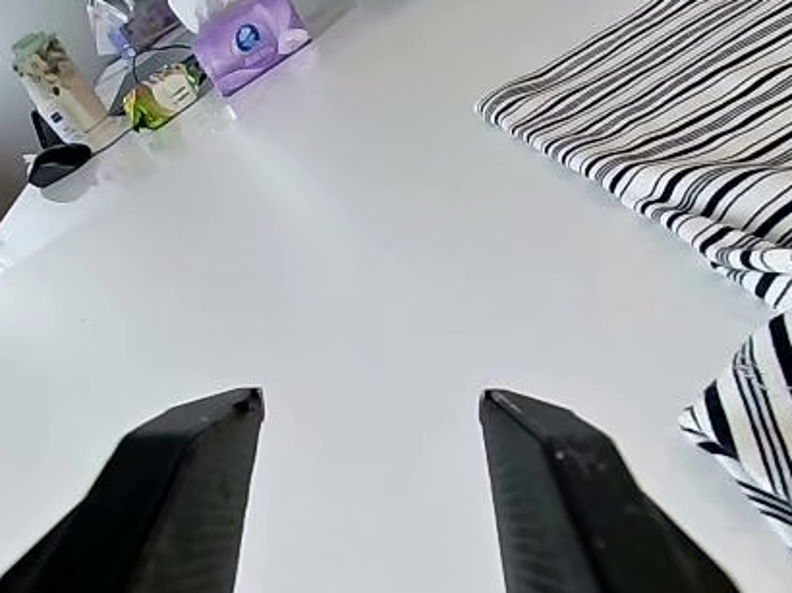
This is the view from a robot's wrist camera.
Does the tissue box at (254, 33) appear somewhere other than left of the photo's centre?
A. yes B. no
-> B. no
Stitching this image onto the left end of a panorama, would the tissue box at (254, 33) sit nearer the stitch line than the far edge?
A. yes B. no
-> B. no
